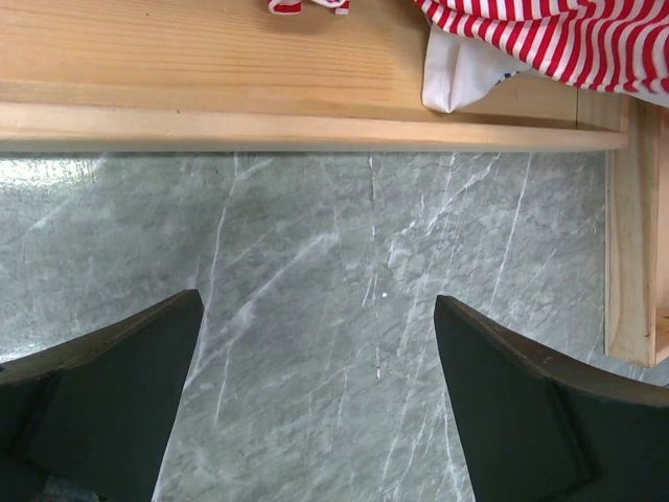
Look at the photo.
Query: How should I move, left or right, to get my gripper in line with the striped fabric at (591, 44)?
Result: Right.
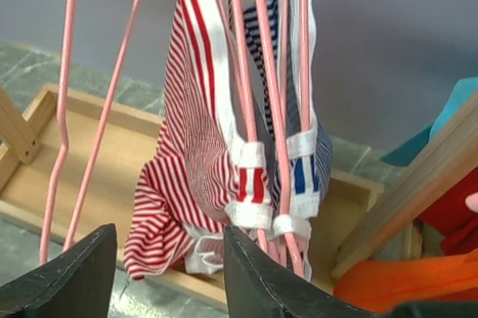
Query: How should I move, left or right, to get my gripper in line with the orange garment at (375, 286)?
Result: Right.
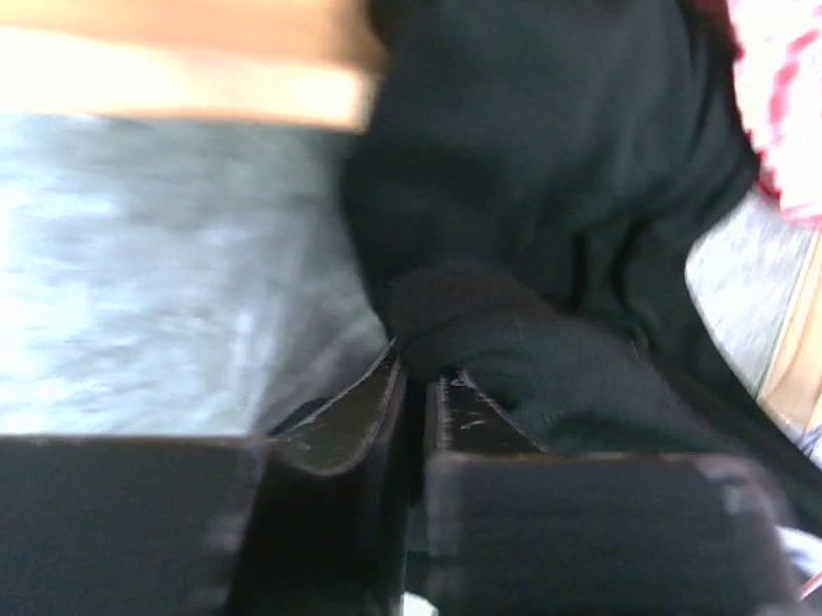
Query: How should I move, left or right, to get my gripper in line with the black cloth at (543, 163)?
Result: Right.
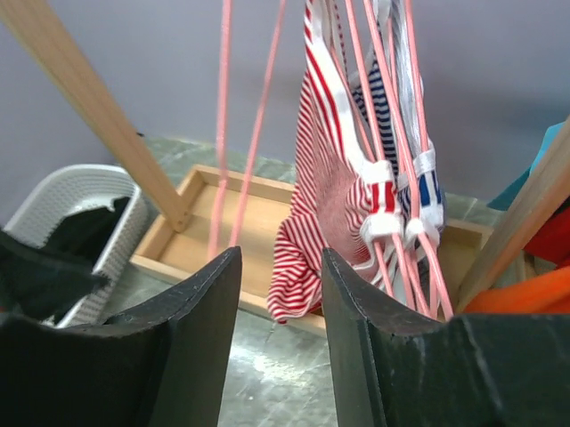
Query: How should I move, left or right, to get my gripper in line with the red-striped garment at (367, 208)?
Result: Right.
